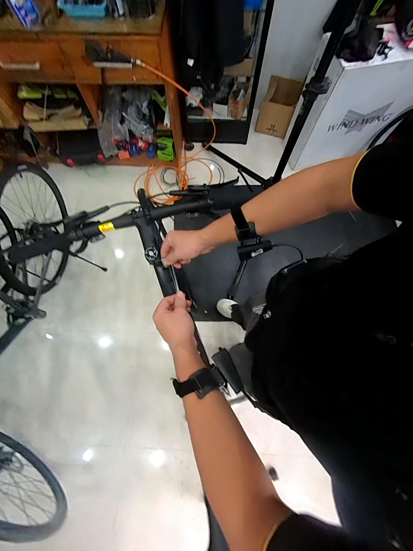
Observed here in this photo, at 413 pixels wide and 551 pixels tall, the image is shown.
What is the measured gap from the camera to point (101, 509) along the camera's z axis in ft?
3.681

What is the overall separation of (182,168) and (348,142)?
1.264 m

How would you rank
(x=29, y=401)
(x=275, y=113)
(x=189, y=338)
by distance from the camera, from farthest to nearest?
(x=275, y=113) → (x=29, y=401) → (x=189, y=338)

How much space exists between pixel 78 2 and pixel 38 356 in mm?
1860

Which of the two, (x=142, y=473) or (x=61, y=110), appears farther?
(x=61, y=110)

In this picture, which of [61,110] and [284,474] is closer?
[284,474]

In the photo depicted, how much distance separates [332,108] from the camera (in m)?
1.317

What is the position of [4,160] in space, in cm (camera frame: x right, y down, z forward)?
(-162.5, -92.6, 178.4)

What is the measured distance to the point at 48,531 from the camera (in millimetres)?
820

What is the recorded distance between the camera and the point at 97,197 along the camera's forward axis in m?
1.796

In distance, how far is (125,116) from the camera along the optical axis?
140.3 cm

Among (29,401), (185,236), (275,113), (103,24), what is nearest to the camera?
(185,236)

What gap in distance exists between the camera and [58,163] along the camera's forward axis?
175.0cm

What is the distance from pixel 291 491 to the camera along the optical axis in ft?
3.672

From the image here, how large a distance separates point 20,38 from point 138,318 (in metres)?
1.514

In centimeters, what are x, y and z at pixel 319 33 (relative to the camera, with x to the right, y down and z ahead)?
(77.9, -166.3, 152.6)

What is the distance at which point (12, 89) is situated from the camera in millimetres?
1320

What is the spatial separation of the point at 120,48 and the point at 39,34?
37.2cm

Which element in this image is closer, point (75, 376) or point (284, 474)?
point (284, 474)

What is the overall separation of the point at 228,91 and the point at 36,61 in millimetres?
1228

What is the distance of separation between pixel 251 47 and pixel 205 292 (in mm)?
1594

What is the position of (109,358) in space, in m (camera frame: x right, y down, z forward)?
(-0.591, 0.506, 1.352)

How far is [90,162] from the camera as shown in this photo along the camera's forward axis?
1.819 meters
